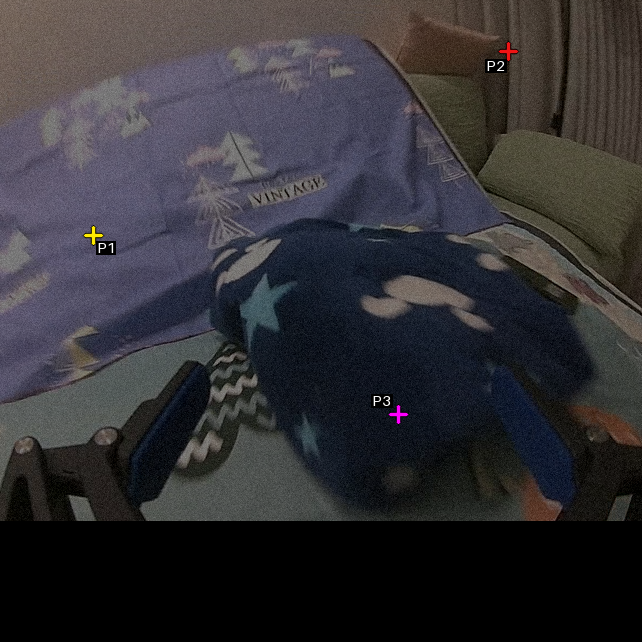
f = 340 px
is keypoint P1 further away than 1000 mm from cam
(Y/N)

N

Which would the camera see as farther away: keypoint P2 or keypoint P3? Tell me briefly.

Keypoint P2 is further.

